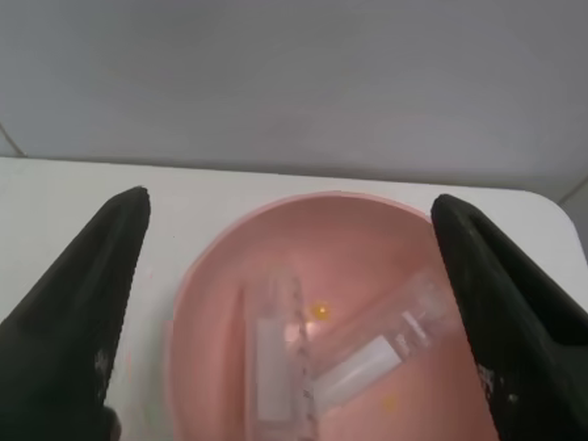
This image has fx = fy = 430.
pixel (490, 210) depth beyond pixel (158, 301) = 5.7 centimeters
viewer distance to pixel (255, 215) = 19.6 centimeters
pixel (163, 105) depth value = 24.7 centimeters
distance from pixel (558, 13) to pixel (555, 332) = 18.2 centimeters
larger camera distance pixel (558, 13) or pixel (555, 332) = pixel (558, 13)
